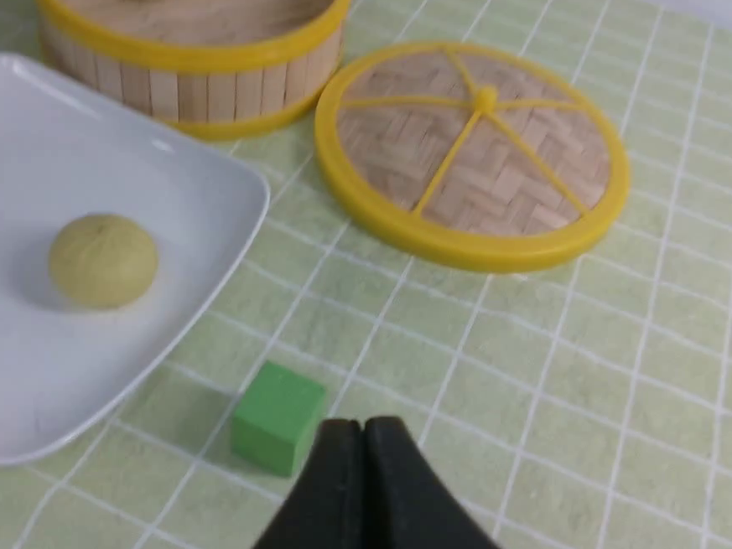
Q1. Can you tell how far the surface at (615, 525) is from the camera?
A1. ~38.6 cm

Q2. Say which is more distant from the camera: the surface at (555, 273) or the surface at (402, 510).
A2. The surface at (555, 273)

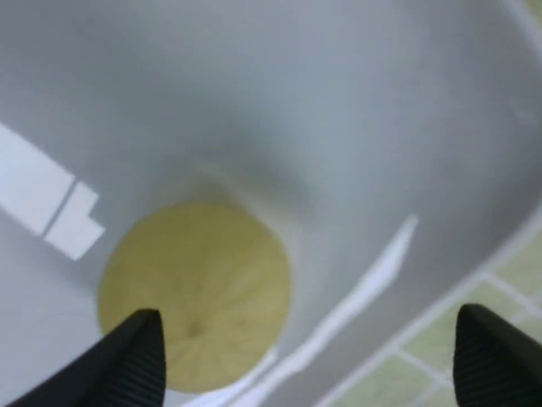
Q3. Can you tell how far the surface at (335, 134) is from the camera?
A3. ~15.4 cm

